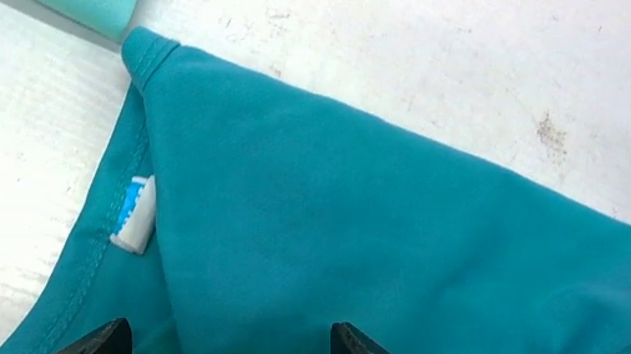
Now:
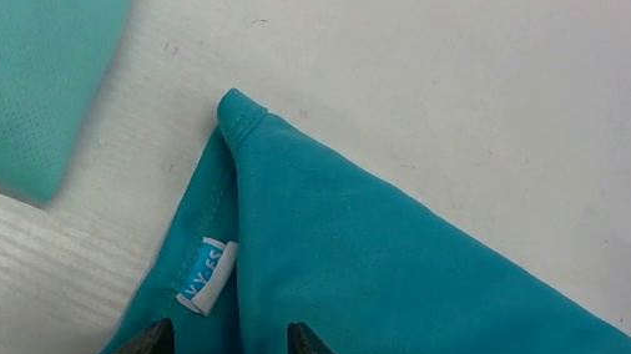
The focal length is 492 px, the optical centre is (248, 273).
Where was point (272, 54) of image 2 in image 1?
out of view
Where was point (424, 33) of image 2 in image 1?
out of view
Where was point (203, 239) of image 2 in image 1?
moved
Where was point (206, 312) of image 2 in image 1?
moved
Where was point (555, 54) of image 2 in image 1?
out of view
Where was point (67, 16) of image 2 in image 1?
out of view
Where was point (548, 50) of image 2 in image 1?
out of view
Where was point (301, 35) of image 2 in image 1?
out of view
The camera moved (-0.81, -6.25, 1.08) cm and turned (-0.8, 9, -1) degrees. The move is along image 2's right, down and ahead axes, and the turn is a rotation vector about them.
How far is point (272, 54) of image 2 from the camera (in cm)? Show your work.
Match in image 1: out of view, so can't triangulate
Depth by eye ≈ 19.3 cm
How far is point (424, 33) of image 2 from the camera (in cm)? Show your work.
Match in image 1: out of view, so can't triangulate
Depth by eye ≈ 22.6 cm
